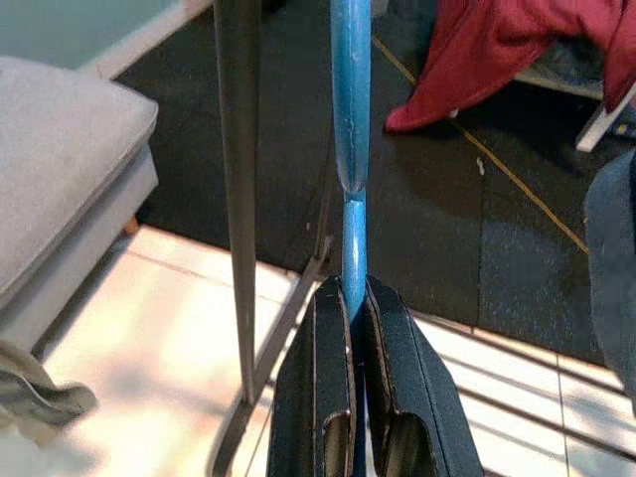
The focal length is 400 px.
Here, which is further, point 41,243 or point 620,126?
point 620,126

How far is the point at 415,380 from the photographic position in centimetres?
6.9

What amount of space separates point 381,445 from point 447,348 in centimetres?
78.8

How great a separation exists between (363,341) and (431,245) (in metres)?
0.899

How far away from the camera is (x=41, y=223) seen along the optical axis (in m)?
0.531

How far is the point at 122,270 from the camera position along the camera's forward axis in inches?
33.23

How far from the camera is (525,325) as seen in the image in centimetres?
83.0

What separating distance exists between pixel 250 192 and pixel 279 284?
660 mm

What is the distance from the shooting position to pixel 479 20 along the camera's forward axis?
96.4 cm

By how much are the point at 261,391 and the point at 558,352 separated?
2.026 feet

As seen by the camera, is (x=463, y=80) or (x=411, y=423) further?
(x=463, y=80)

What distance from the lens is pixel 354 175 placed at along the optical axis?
93mm

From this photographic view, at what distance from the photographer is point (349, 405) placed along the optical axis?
64mm

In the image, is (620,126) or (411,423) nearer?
(411,423)

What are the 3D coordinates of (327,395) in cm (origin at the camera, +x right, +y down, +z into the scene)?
(0.1, 2.8, 6.5)

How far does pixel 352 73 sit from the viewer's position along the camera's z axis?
7.9 cm

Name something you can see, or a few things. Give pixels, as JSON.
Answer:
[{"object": "blue hanger", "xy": [347, 140]}]

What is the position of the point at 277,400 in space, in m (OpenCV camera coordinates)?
(-0.008, 0.031, 0.071)
